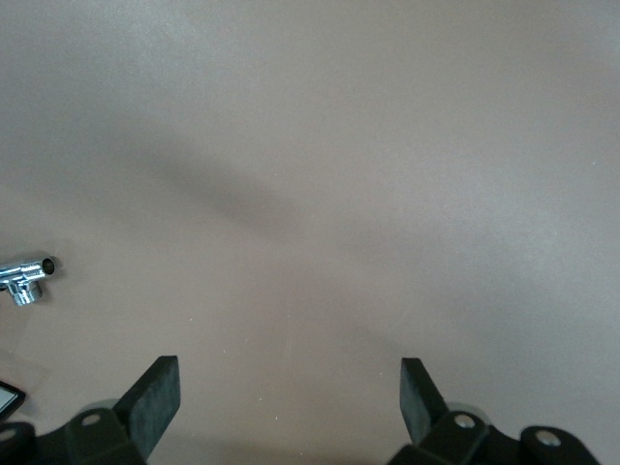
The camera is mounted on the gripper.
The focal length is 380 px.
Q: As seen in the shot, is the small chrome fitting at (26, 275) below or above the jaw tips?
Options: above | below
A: above
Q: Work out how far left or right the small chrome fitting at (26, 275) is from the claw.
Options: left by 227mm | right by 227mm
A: left by 227mm
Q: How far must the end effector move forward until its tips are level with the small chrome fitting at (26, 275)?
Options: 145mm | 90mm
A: 145mm
